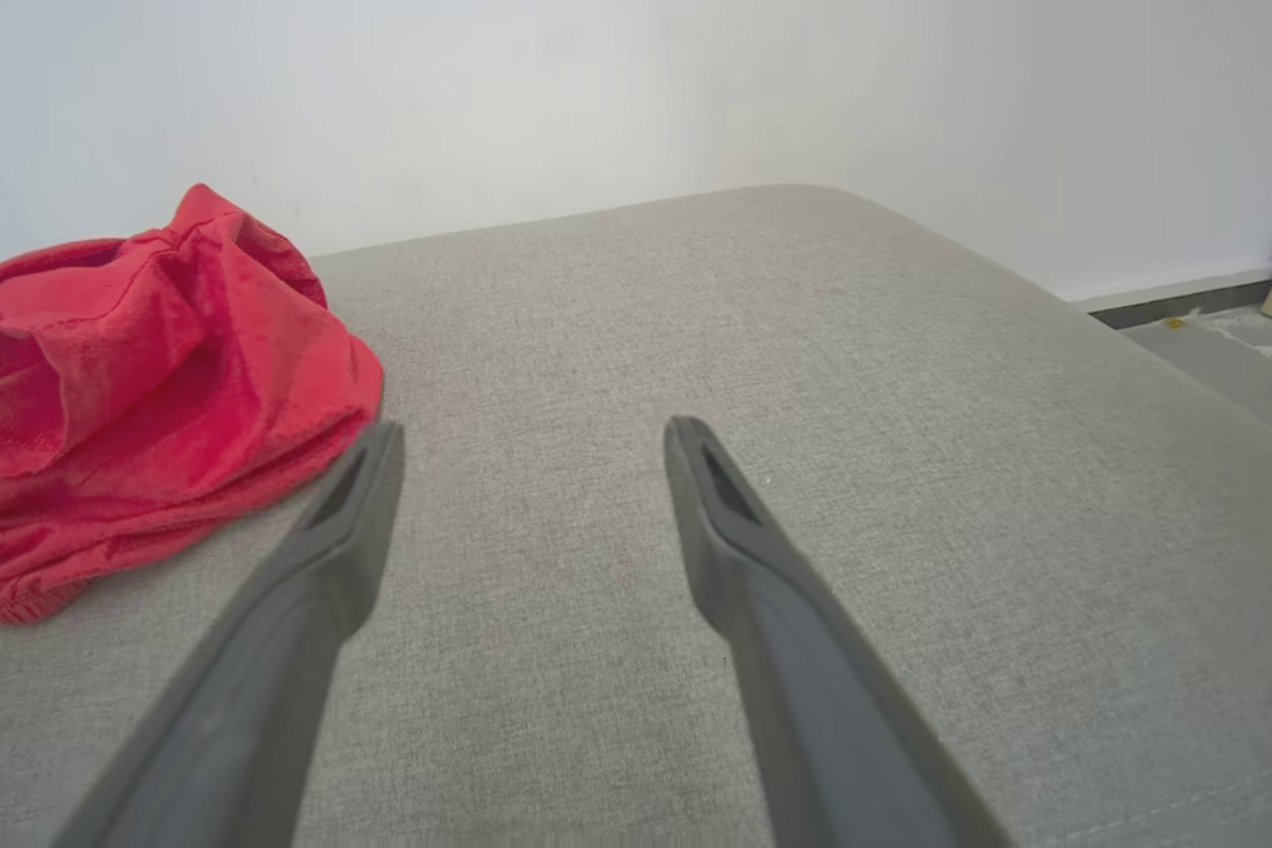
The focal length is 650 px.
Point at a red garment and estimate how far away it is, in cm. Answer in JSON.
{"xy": [147, 388], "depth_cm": 22.5}
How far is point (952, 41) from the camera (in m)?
0.635
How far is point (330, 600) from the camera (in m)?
0.082
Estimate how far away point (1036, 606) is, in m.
0.201
